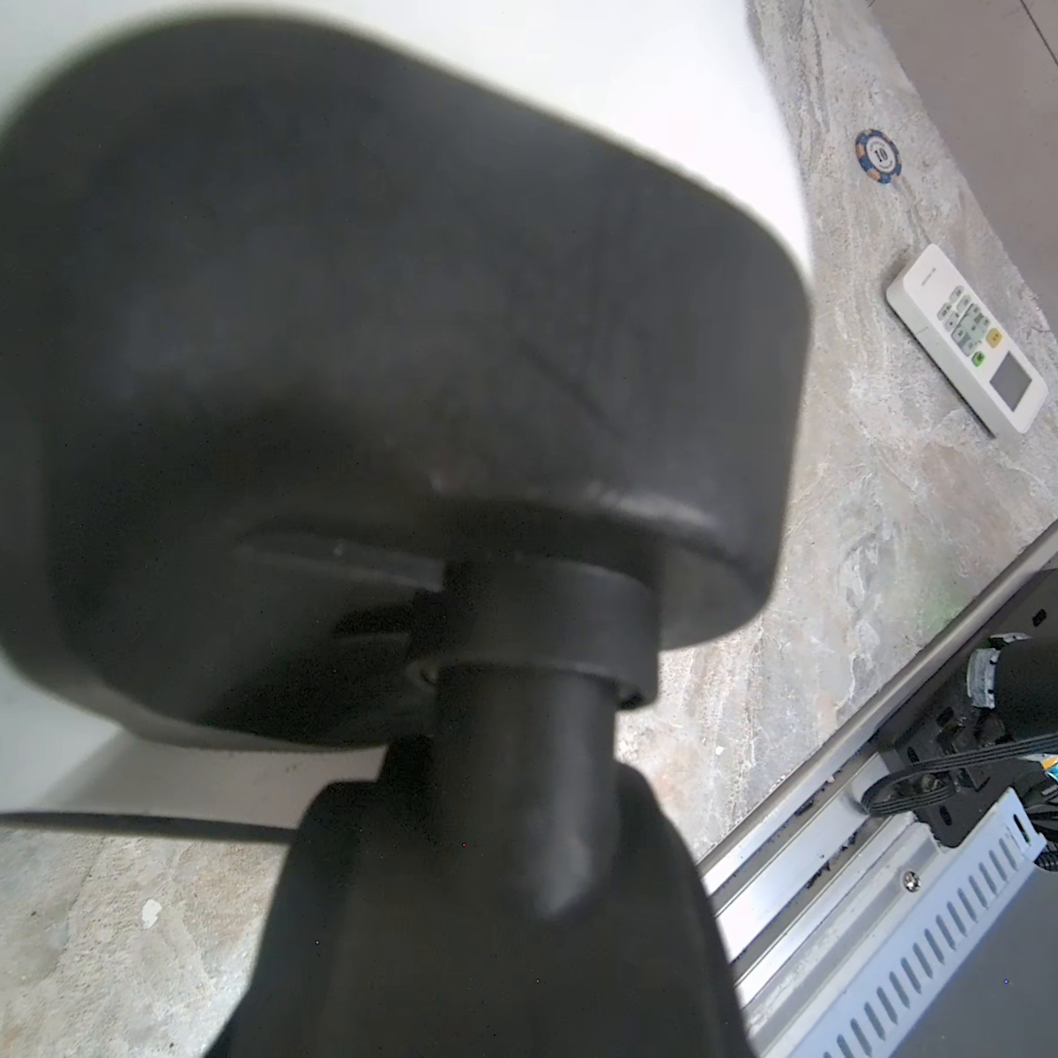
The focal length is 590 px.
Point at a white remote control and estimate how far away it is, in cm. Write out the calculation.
Pixel: (942, 310)
Edge pixels: (908, 268), (1031, 423)
Size in pixels = √((1031 - 908)² + (423 - 268)²) = 198 px
Actual size ≈ 13.9 cm
Depth = focal length · actual size / size in pixels = 590 · 13.9 / 198 = 41.4 cm
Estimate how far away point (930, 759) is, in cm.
33.9
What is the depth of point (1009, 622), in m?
0.384
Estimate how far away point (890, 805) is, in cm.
33.1
